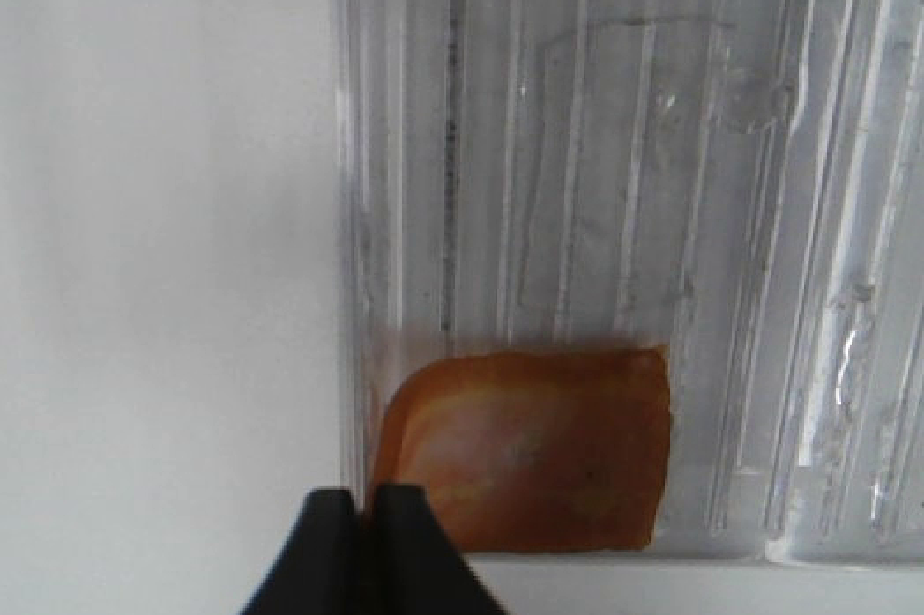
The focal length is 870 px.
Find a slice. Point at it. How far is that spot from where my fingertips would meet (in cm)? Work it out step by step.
Where the fingertips would meet: at (356, 549), depth ≈ 12.1 cm
Slice: at (533, 451), depth ≈ 16.8 cm
Ahead = object depth − fingertip depth = 16.8 − 12.1 = 4.7 cm
Right of the fingertips ≈ 3.4 cm
Down from the fingertips ≈ -0.6 cm
Straight-line distance = √(ahead² + right² + down²) = √(4.7² + 3.4² + (-0.6)²) = 5.8 cm
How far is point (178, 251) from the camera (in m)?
0.163
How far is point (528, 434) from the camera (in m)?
0.167
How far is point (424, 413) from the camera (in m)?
0.160
